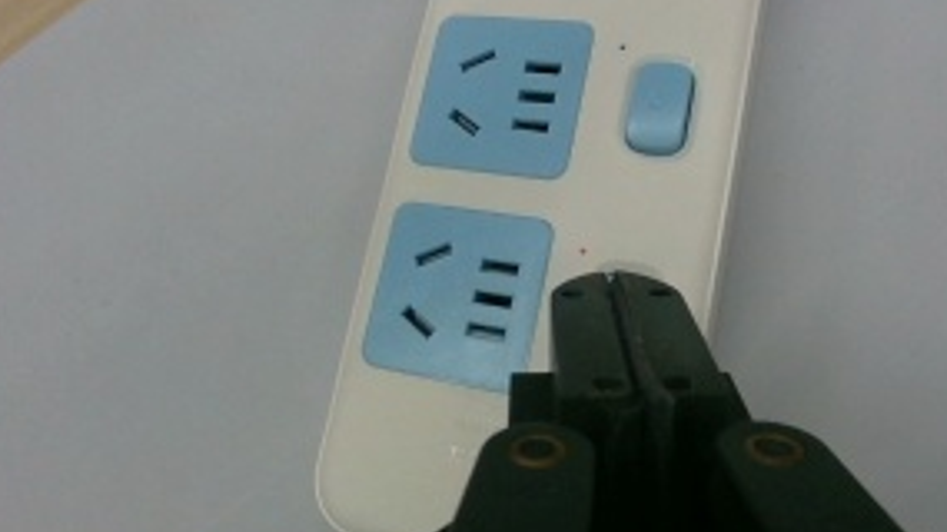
For the blue switch seen at x=662, y=98, the width is 1.1 cm.
Measured along its longest side, the blue switch seen at x=662, y=98 is about 1.9 cm.
Looking through the camera, the power strip is about 14.2 cm away.
